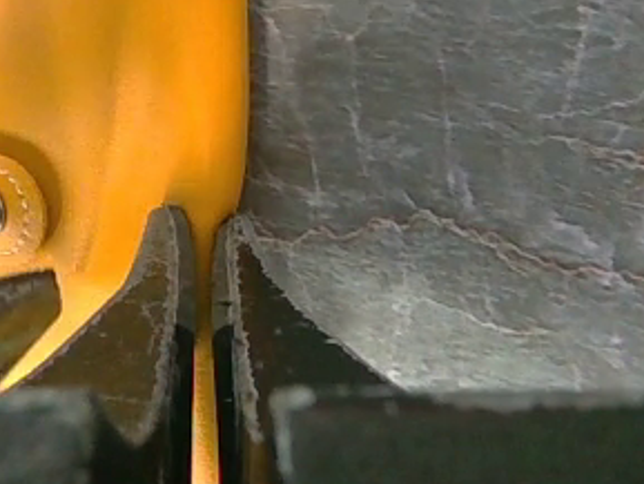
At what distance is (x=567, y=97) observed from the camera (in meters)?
0.127

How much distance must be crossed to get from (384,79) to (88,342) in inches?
2.72

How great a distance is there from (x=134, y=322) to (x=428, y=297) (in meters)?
0.062

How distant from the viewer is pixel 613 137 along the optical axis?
0.412ft

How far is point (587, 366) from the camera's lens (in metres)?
0.137

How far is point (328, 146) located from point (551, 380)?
0.163 feet

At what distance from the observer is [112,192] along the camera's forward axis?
15.3 centimetres

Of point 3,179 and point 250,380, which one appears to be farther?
point 3,179

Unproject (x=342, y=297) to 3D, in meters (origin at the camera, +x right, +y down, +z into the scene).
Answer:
(0.003, 0.009, 0.154)

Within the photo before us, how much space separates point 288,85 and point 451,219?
1.37 inches

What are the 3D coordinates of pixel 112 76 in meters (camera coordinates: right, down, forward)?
(-0.036, -0.028, 0.146)

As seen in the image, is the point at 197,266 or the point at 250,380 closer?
the point at 250,380

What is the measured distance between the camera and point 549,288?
0.136 m

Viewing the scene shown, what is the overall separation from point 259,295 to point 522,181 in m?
0.048

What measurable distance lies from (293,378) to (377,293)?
67mm

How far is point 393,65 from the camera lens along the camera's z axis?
0.450 feet

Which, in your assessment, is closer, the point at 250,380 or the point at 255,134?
the point at 250,380

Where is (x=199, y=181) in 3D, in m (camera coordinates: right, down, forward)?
(-0.021, -0.010, 0.147)

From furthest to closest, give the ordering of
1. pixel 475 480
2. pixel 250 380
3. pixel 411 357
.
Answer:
pixel 411 357 → pixel 250 380 → pixel 475 480

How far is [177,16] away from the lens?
0.457 ft

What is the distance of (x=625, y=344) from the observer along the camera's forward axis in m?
0.133

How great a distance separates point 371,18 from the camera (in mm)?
137

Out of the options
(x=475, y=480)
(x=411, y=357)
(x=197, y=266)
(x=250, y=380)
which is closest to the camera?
(x=475, y=480)
